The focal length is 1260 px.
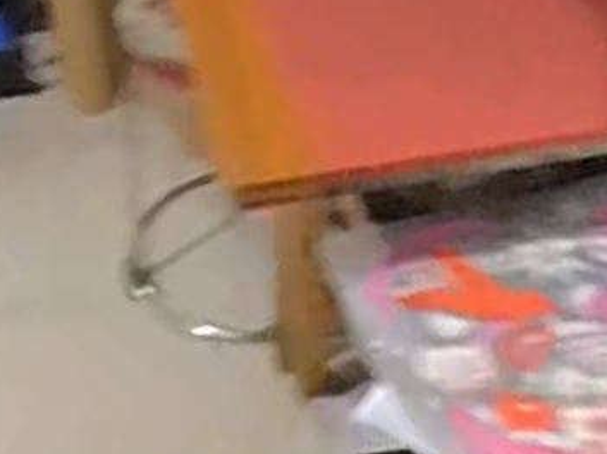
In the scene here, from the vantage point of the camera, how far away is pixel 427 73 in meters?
1.086

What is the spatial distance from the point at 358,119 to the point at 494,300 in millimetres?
221

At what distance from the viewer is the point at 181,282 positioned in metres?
2.121

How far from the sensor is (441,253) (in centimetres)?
95.9

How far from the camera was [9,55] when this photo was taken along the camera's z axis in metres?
2.662

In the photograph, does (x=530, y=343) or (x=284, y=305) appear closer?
(x=530, y=343)

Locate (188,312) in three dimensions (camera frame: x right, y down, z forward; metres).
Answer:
(-0.195, 0.144, 2.135)

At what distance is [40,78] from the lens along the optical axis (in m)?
2.697

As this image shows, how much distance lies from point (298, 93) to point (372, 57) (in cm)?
7.1

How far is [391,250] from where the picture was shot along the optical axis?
38.01 inches

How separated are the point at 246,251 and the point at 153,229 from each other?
16.1 centimetres

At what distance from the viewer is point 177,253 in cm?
210.6

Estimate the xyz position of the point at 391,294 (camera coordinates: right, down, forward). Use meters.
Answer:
(0.063, 0.049, 0.942)

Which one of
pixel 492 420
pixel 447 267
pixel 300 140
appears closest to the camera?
pixel 492 420

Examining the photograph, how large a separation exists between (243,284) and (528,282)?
4.072ft

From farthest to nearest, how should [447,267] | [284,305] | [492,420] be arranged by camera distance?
[284,305] → [447,267] → [492,420]

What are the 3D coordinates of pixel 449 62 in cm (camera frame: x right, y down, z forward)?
(12.2, -13.9, 108.9)

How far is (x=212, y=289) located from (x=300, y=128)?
1.106 m

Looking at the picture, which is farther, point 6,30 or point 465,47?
point 6,30

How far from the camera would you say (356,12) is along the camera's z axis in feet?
3.513

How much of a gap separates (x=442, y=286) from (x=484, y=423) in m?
0.148

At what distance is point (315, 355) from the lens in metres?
1.742
